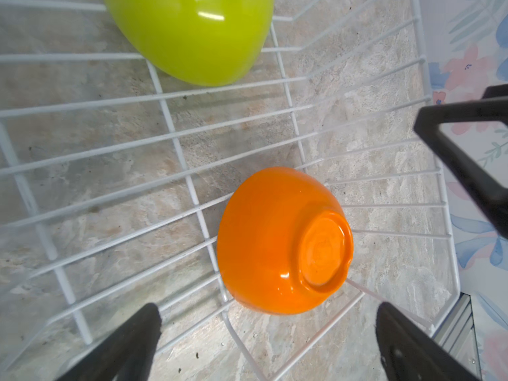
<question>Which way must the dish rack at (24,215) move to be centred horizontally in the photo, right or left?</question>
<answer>right</answer>
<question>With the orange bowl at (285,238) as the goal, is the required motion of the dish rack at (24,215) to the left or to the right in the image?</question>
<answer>right</answer>
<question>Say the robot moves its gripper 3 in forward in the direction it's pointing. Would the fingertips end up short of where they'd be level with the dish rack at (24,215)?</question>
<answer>no</answer>
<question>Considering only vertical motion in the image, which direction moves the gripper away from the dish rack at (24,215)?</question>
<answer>down</answer>
